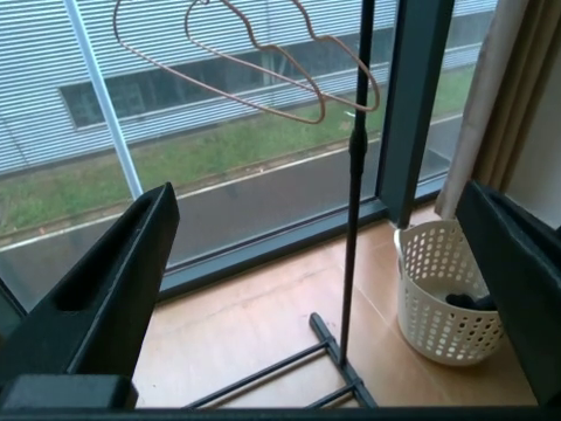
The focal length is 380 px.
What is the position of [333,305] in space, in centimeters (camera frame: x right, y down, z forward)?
(19.1, 34.6, 138.6)

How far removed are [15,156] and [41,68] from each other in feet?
0.820

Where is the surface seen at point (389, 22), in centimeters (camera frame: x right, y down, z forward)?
(36.8, -63.6, 128.0)

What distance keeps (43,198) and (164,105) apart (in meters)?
0.439

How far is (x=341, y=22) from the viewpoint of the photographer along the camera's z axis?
1198mm

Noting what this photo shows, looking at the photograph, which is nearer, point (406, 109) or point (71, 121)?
point (71, 121)

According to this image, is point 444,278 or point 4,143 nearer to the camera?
point 4,143

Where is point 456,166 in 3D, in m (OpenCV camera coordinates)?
(0.681, -0.171, 1.466)

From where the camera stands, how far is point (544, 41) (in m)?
1.205

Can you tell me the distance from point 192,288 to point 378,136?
37.00 inches

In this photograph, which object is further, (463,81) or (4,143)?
(463,81)

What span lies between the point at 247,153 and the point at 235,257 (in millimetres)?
410

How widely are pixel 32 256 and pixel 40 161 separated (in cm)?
32.9

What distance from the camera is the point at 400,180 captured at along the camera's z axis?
1546 mm

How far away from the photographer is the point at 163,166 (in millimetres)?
1212

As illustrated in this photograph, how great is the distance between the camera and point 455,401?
1124 millimetres

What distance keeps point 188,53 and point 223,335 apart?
2.954ft

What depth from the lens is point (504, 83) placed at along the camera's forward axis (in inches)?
49.64

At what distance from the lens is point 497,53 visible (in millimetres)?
1189

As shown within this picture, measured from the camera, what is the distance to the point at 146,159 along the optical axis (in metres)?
1.178

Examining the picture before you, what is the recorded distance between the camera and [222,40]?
3.524ft
